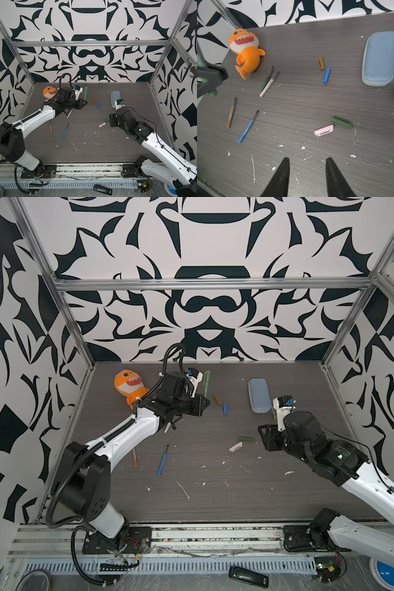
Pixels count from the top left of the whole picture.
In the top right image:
Measured at the fingertips, my distance to the blue pen near (x=249, y=127) is 379 mm.
Measured along the approach axis, the fingertips are short of the dark green cap near (x=341, y=122) by 189 mm.
Between the white-pink pen near (x=269, y=84) and the pink cap near (x=324, y=130), my fingertips are closest to the pink cap.
The arm's lateral step to align the jaws with the dark green cap near (x=341, y=122) is 99 mm right.
